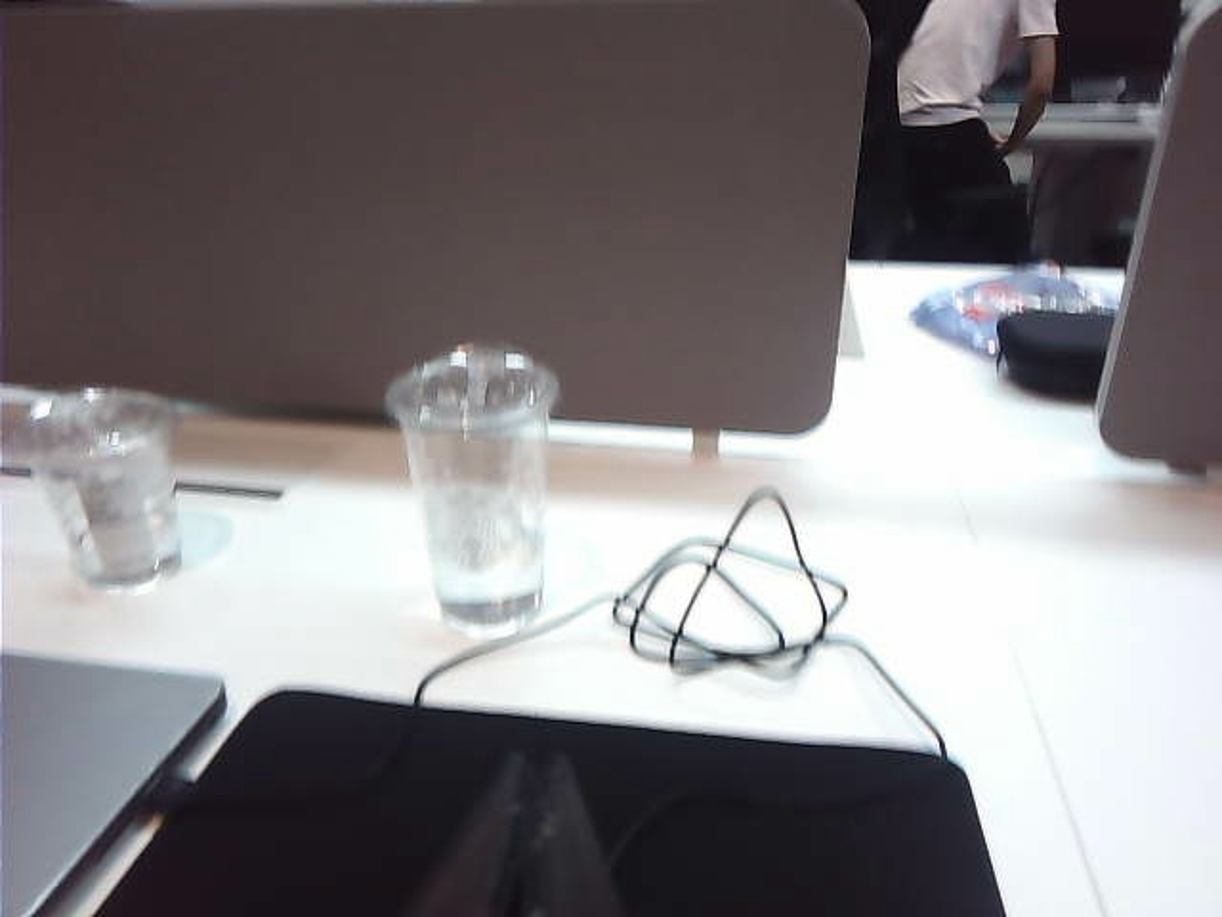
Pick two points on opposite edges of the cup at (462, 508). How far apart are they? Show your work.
Real size ≈ 16.7 cm
Opposite edges: (454, 627), (475, 347)
Apparent size = √((475 - 454)² + (627 - 347)²) = 281 px
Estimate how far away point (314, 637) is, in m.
0.518
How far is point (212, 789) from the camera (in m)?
0.405
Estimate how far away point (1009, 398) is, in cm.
84.9
